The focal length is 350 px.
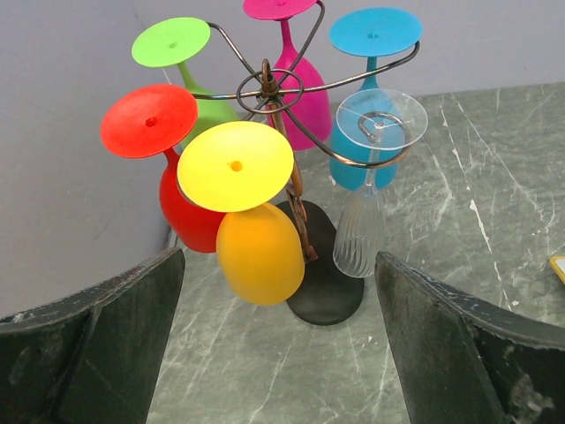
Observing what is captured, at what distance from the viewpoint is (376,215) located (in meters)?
0.31

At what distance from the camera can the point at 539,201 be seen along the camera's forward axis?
0.55 meters

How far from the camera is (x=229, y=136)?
235 mm

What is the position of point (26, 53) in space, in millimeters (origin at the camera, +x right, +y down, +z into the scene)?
(-268, -168, 358)

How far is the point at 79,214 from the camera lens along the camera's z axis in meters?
0.42

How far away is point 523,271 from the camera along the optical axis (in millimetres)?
491

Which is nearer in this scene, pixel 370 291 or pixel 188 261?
pixel 370 291

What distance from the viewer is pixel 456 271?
0.51 m

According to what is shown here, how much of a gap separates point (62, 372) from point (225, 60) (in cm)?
68.4

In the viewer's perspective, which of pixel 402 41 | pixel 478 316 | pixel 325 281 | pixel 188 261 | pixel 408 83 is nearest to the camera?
pixel 478 316

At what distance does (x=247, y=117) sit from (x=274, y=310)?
323 millimetres

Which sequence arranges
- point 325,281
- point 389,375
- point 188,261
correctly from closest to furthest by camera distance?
point 389,375, point 325,281, point 188,261

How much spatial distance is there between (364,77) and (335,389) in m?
0.38

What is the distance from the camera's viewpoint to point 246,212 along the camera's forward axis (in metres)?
0.27

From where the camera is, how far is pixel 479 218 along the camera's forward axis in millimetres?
547

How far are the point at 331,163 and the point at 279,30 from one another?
0.35 meters

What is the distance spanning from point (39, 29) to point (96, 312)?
0.43 meters

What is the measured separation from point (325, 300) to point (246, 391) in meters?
0.16

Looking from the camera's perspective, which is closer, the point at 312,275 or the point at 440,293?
the point at 440,293

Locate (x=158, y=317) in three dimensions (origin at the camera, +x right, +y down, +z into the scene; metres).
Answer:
(-0.045, 0.037, 0.125)

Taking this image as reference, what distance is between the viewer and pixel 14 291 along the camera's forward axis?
32.7 centimetres

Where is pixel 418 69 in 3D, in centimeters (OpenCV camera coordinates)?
(26.8, -28.5, 67.5)

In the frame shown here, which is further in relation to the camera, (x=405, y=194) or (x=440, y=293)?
(x=405, y=194)
